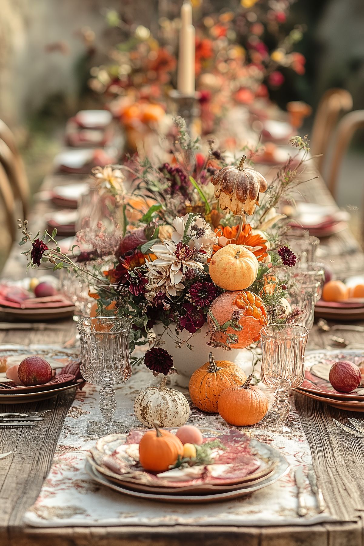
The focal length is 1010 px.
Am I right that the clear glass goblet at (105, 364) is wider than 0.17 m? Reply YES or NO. NO
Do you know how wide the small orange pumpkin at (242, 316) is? Around 0.1 m across.
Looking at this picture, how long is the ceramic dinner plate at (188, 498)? Approximately 0.3 m.
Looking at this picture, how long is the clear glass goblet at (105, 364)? Maybe 0.2 m.
